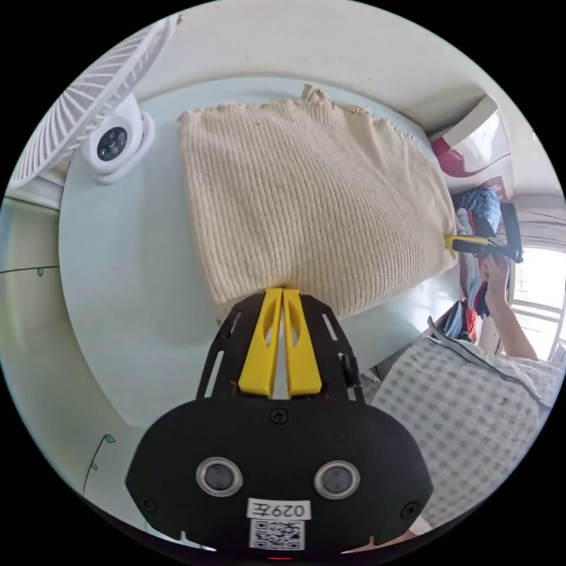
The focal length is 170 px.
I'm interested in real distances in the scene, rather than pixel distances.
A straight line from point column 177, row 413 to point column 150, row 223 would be 5.6 inches long.
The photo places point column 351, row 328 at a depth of 7.3 inches.
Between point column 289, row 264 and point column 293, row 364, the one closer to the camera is point column 293, row 364.
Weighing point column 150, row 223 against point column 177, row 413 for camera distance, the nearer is point column 177, row 413.
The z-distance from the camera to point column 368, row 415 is 1.7 inches.
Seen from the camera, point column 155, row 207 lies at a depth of 4.2 inches.
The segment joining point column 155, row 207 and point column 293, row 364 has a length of 6.3 inches.
